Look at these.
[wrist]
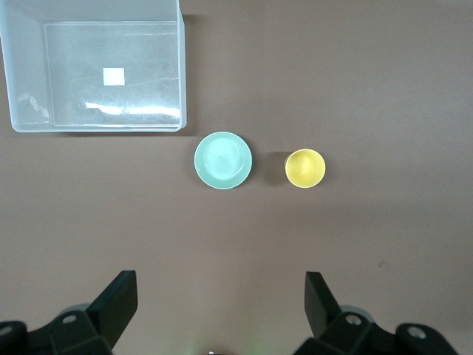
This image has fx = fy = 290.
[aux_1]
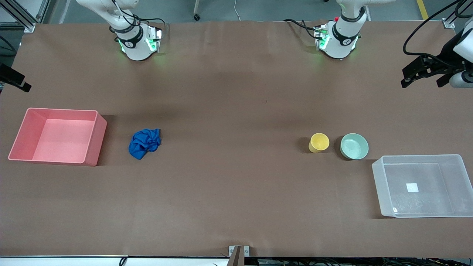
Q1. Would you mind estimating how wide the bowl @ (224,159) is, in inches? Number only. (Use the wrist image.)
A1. 4.9

